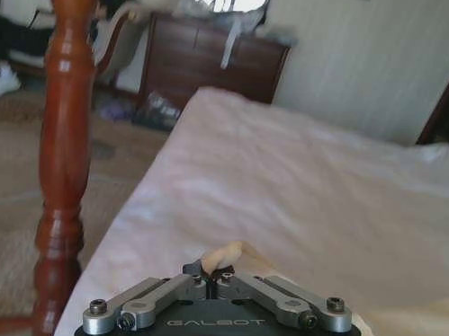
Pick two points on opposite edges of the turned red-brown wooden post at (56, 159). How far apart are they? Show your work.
Physical size ≈ 8.9 cm
Edge pixels: (39, 159), (89, 161)
Apparent size = sqrt((89 - 39)^2 + (161 - 159)^2) = 50 px
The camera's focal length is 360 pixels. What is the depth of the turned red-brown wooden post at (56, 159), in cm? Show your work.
Distance from the camera = focal length * physical size / apparent size = 360 * 8.9 / 50 = 64.1 cm
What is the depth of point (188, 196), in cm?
70.3
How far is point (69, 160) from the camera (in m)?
0.66
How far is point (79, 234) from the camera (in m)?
0.76
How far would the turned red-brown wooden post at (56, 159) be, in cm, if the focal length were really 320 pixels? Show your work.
Distance from the camera = focal length * physical size / apparent size = 320 * 8.9 / 50 = 57.0 cm
